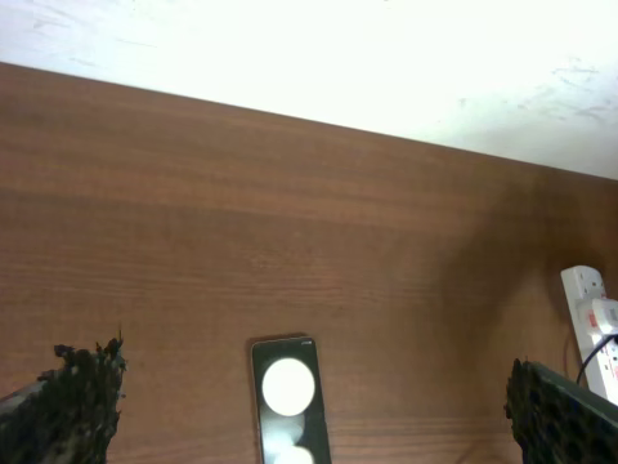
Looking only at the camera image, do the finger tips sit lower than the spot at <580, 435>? No.
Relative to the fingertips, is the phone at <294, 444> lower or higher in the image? In the image, the phone at <294, 444> appears lower than the fingertips.
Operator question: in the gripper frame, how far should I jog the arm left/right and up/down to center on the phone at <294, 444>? Move the gripper 1.1 in to the left and 11.9 in down.
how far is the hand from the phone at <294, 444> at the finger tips About 14.6 in from the phone at <294, 444>.
